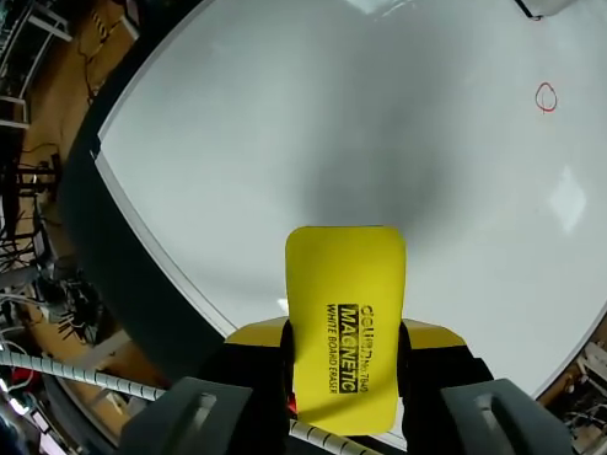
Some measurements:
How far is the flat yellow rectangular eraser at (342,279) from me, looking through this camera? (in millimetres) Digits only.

89

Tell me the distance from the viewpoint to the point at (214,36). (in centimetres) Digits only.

18

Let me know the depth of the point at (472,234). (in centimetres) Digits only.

16

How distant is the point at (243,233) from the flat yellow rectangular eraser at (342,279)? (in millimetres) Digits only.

120

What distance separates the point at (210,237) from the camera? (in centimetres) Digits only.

20

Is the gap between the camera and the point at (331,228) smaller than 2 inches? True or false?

False

